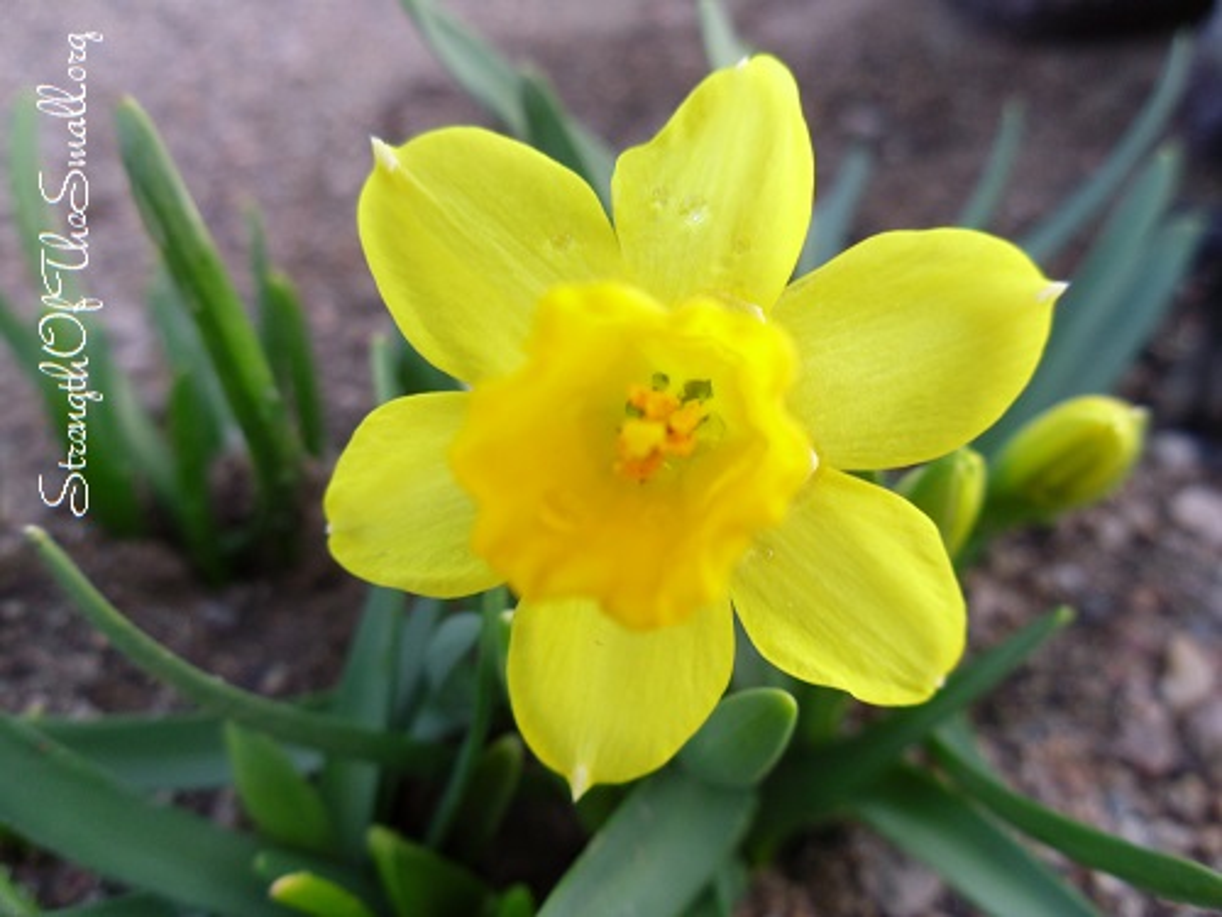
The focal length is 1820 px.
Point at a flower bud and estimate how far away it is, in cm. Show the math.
Location: (1066, 458)
Edges: (991, 502), (1145, 412)
Size in the image = √((1145 - 991)² + (502 - 412)²) = 178 px
True size ≈ 2.3 cm
Depth = focal length × true size / size in the image = 1820 × 2.3 / 178 = 23.5 cm
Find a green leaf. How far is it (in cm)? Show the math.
Location: (213, 314)
Edges: (125, 103), (292, 534)
Size in the image = √((292 - 125)² + (534 - 103)²) = 462 px
True size ≈ 5.8 cm
Depth = focal length × true size / size in the image = 1820 × 5.8 / 462 = 22.8 cm
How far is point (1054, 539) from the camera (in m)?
0.30
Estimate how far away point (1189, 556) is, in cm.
29.5
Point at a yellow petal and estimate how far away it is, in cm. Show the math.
Location: (915, 343)
Edges: (795, 412), (1037, 270)
Size in the image = √((1037 - 795)² + (412 - 270)²) = 281 px
True size ≈ 2.7 cm
Depth = focal length × true size / size in the image = 1820 × 2.7 / 281 = 17.5 cm
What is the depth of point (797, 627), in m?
0.18
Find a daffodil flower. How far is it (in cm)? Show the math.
Location: (670, 416)
Edges: (406, 336), (927, 519)
Size in the image = √((927 - 406)² + (519 - 336)²) = 552 px
True size ≈ 5.4 cm
Depth = focal length × true size / size in the image = 1820 × 5.4 / 552 = 17.8 cm
